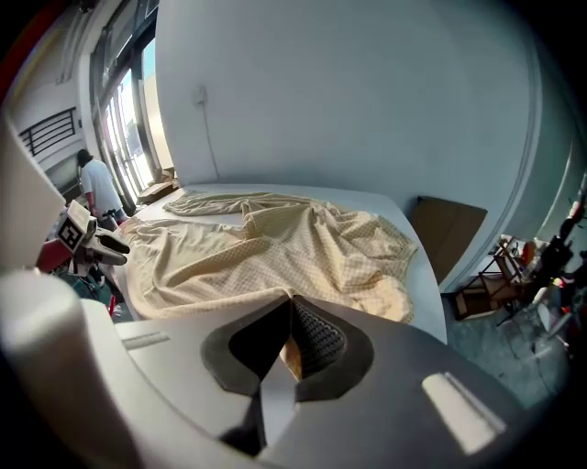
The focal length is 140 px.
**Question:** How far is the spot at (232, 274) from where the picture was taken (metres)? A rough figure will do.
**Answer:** Looks like 0.21 metres.

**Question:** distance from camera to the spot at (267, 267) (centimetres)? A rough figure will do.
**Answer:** The spot at (267, 267) sits about 22 centimetres away.

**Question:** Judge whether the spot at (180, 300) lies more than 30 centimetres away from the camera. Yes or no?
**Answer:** No.

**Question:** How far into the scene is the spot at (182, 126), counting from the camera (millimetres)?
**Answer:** Around 569 millimetres.

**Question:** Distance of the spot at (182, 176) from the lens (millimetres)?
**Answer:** Roughly 773 millimetres from the viewpoint.

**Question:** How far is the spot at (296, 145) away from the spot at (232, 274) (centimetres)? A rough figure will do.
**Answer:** approx 56 centimetres

